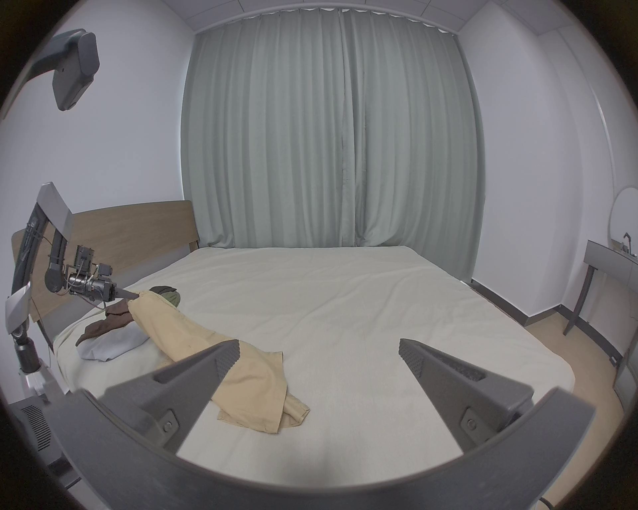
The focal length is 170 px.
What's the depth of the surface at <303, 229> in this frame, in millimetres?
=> 1452 millimetres.
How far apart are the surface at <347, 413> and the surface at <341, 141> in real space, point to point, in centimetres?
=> 154.7 centimetres.
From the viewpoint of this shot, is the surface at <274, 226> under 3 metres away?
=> Yes.
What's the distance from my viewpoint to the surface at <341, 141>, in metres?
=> 1.209 metres.
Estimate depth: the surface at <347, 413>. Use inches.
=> 10.2 inches.
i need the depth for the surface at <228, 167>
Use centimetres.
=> 126.6 centimetres.
